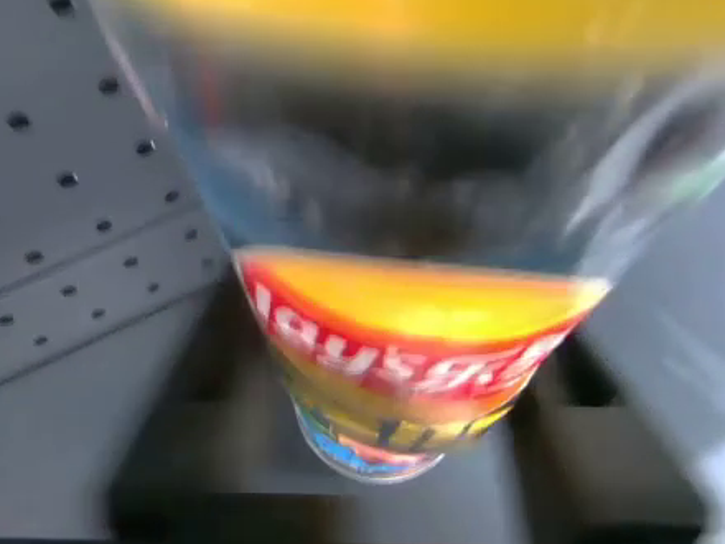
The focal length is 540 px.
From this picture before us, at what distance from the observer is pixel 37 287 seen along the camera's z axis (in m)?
0.183

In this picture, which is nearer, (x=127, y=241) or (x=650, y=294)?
(x=127, y=241)

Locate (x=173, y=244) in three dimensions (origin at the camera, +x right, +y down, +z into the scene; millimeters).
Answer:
(-71, -10, 201)

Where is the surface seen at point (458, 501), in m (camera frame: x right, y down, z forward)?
(0.035, 0.083, 0.199)

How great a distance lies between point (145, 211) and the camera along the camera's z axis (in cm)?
18.0

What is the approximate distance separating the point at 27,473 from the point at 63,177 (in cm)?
12.3

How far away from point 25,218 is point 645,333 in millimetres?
234

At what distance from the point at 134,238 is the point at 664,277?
0.220 m

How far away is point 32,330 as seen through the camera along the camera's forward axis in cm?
20.1

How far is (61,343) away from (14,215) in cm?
7.8

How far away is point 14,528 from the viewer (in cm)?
19.4

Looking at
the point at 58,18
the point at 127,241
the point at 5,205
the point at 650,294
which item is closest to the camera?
the point at 58,18

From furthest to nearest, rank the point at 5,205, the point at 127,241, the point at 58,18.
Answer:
the point at 127,241
the point at 5,205
the point at 58,18

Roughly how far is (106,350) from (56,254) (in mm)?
63

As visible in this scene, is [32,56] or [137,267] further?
[137,267]

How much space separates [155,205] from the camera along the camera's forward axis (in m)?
0.180

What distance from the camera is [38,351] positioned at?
0.697 ft

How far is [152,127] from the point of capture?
15.6cm

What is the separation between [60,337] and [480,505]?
0.175 meters

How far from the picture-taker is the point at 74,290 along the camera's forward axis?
0.195 metres

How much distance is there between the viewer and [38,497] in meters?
0.199

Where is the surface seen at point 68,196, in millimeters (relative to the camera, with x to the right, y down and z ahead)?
(-90, -23, 160)
